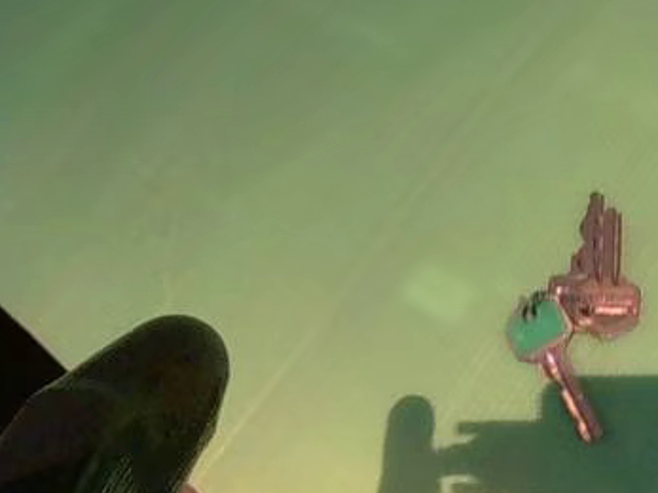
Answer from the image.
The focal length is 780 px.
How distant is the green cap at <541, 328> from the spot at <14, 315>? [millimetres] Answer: around 213 millimetres
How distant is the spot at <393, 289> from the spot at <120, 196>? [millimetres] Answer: around 137 millimetres
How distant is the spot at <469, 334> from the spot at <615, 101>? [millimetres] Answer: around 95 millimetres
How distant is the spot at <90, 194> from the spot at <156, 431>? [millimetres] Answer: around 275 millimetres
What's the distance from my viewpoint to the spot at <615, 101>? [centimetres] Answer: around 25.6 centimetres
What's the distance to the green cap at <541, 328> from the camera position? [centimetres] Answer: around 22.4 centimetres
